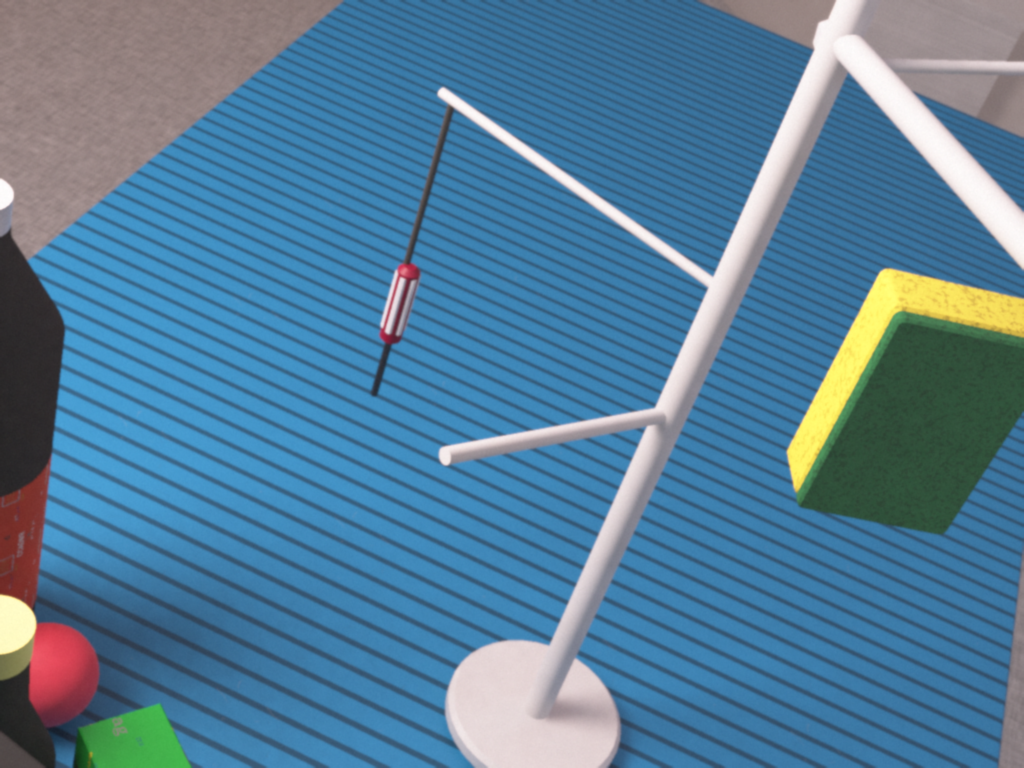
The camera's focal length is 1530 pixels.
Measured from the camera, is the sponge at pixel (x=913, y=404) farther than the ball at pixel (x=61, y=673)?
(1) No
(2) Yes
(1) No
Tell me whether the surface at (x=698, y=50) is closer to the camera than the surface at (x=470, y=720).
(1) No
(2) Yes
(1) No
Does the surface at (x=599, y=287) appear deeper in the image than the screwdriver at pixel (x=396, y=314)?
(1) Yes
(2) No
(1) Yes
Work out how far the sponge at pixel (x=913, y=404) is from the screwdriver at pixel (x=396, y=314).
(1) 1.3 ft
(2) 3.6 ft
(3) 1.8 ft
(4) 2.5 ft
(1) 1.3 ft
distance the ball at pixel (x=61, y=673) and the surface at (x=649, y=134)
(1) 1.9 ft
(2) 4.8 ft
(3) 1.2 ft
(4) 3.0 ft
(4) 3.0 ft
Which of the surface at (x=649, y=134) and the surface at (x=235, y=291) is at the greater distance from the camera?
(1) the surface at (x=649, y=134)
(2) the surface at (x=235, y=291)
(1) the surface at (x=649, y=134)
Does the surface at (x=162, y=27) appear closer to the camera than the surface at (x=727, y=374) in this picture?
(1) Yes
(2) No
(2) No
